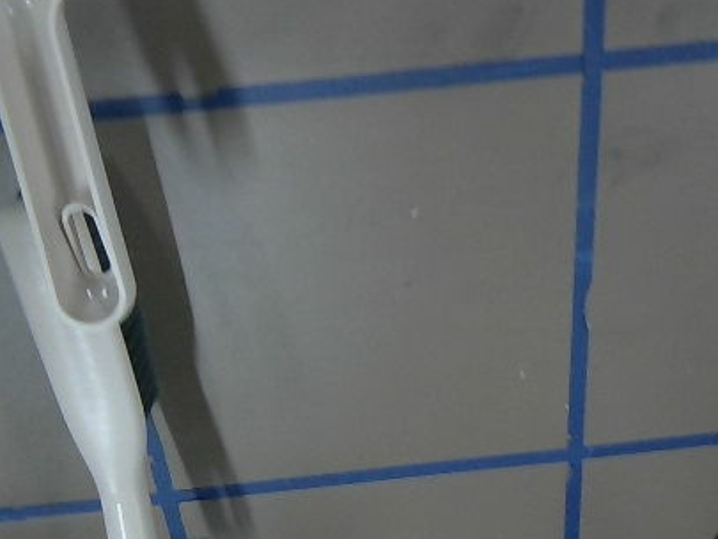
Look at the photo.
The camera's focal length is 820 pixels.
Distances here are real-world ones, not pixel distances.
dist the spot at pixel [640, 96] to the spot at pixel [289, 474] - 11.3 inches
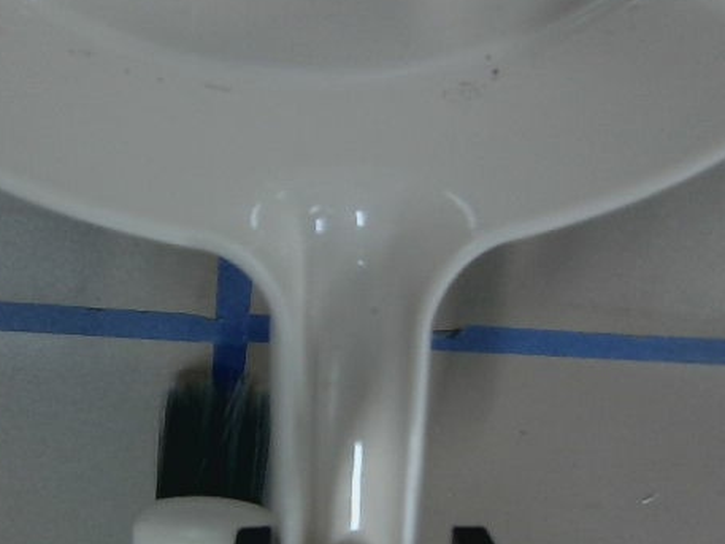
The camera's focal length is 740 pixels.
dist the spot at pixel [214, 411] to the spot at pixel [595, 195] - 5.1 inches
